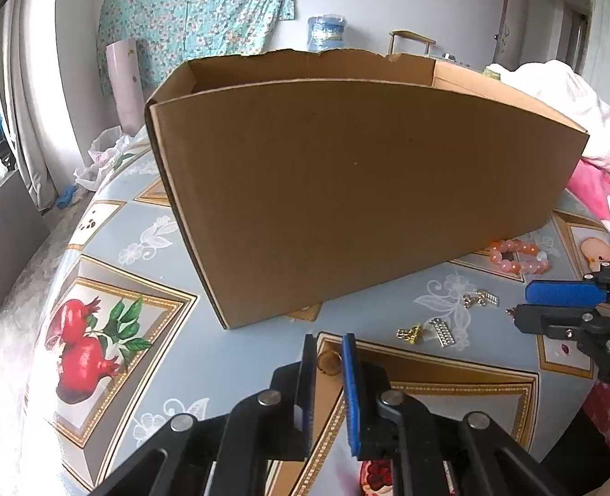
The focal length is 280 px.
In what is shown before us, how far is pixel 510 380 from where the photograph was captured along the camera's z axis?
0.355 ft

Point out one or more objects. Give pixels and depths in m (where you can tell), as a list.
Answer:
- table (242, 358): 0.127 m
- big open cardboard box (347, 189): 0.099 m
- small gold ring (328, 363)
- pink vase (124, 84): 1.255 m

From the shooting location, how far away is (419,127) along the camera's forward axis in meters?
0.088

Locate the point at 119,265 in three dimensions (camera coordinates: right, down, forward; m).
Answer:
(-0.136, 0.009, 0.173)

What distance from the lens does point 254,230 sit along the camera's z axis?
99 mm

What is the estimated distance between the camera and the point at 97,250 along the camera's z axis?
0.607 ft

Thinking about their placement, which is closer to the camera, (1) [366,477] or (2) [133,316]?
(1) [366,477]

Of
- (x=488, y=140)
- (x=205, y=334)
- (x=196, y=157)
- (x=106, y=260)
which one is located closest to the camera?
(x=196, y=157)

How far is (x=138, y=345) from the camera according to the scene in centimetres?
12.9

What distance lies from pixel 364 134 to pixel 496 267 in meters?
0.152

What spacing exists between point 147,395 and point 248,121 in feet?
0.424

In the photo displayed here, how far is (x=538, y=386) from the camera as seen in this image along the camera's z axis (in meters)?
0.102

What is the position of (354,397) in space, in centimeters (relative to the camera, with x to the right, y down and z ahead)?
(1.4, 4.4, 7.4)

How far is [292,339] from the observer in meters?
0.134

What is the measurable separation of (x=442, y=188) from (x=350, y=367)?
0.287 feet

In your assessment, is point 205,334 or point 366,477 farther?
point 205,334

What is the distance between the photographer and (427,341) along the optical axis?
0.427 feet

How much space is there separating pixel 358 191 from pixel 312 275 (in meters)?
0.046
